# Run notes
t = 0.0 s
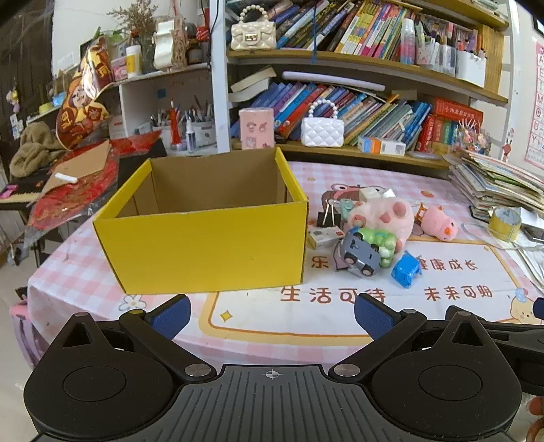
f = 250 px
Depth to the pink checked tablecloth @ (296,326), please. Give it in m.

0.266 m

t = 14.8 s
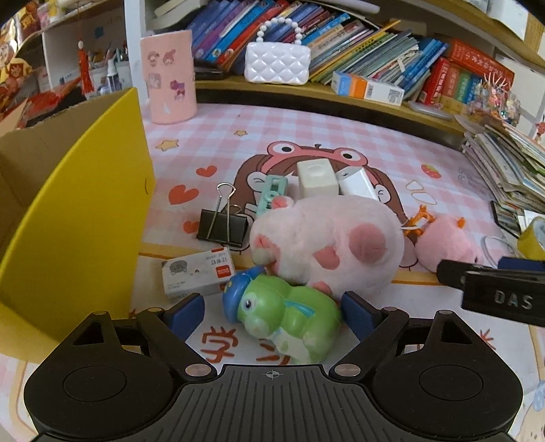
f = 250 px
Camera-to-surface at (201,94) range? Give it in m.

0.472 m

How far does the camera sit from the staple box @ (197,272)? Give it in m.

0.177 m

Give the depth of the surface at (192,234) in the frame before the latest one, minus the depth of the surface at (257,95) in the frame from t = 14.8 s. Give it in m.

-0.211 m

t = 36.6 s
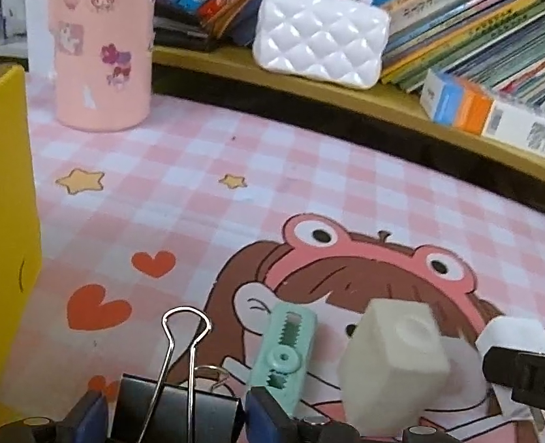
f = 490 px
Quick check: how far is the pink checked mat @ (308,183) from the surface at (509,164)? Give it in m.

0.227 m

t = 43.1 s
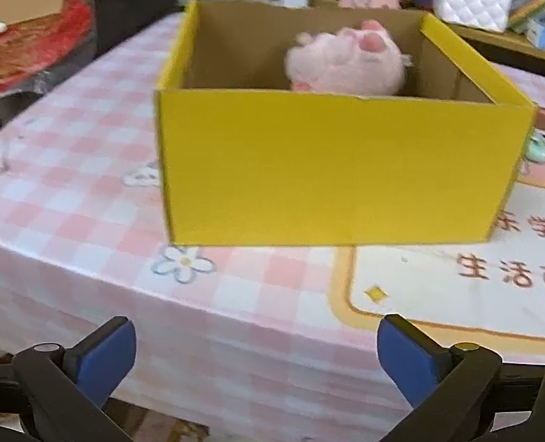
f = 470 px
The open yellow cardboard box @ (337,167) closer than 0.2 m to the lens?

Nope

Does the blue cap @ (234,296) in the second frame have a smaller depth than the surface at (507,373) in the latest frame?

Nope

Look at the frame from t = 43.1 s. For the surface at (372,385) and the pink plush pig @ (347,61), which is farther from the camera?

The pink plush pig @ (347,61)

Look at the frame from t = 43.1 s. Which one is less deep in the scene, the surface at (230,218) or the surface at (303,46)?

The surface at (230,218)

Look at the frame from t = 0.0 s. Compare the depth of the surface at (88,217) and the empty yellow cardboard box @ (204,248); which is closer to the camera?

The empty yellow cardboard box @ (204,248)

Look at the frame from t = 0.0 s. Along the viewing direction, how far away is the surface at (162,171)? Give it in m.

0.414 m

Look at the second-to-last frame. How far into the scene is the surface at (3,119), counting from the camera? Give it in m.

0.168 m

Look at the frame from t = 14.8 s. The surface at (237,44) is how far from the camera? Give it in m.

0.423 m

